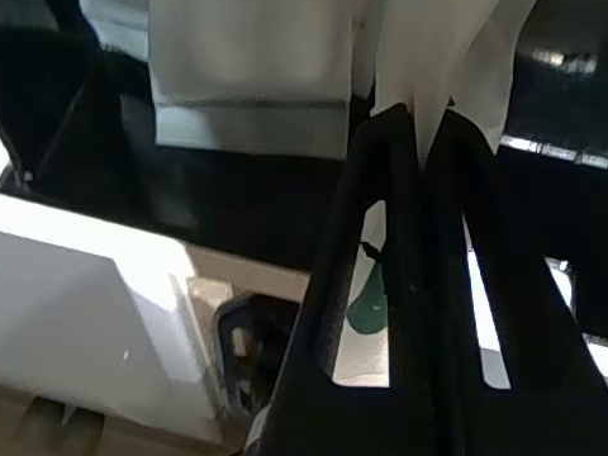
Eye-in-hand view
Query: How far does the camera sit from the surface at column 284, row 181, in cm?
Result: 18.3 cm
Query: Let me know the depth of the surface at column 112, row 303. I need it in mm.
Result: 1051 mm
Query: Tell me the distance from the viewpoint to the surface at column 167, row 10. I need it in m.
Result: 0.144 m
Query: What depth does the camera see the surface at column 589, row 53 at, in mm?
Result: 158 mm
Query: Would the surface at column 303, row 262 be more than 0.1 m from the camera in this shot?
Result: yes
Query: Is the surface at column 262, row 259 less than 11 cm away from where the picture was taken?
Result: no
